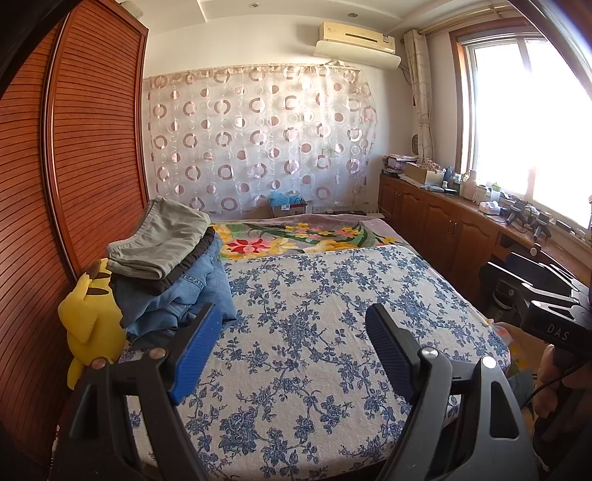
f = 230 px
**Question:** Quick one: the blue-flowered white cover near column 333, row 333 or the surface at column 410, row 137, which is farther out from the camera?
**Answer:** the surface at column 410, row 137

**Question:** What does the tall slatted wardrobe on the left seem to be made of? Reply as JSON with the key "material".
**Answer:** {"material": "wood"}

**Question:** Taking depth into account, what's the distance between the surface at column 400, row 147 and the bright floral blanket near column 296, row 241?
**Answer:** 177 centimetres

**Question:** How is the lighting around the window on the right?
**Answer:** The window is very bright and overexposed, so nothing outside can be made out.

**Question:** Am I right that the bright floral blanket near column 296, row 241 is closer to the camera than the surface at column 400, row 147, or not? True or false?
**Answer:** true

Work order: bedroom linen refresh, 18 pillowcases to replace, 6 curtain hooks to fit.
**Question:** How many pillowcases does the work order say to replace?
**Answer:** 18 pillowcases

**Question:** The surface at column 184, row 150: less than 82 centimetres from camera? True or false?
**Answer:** false

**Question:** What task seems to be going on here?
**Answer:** Tidying or folding clothes on a bed

